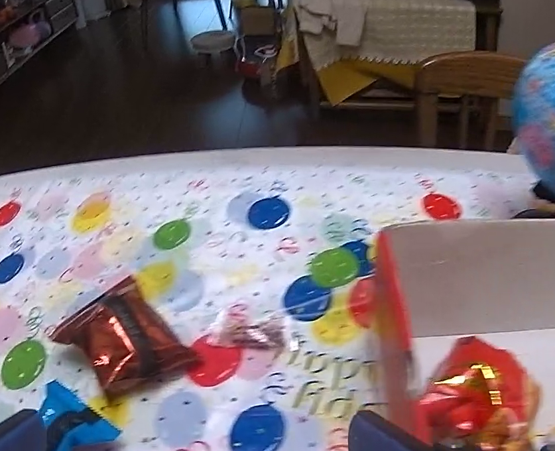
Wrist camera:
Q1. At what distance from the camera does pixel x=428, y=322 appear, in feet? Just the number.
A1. 1.2

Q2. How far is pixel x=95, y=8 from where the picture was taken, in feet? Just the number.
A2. 13.8

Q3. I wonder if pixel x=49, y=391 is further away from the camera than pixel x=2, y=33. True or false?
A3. False

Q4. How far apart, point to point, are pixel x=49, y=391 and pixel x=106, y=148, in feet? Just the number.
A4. 6.7

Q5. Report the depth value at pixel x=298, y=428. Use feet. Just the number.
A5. 1.0

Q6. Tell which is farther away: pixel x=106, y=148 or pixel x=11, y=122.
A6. pixel x=11, y=122

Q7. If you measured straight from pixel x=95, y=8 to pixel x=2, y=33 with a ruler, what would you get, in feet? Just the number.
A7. 4.5

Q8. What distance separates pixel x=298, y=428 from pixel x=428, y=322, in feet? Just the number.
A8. 0.4

